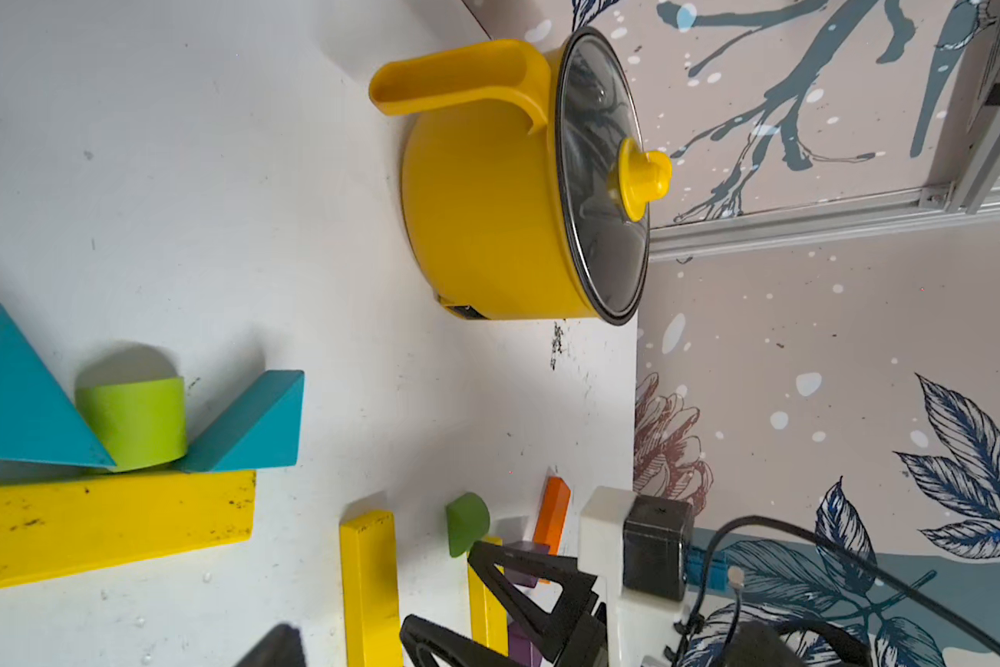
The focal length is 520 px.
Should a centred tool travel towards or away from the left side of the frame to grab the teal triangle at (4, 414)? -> Towards
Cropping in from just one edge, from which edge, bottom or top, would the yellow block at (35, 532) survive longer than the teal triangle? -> Top
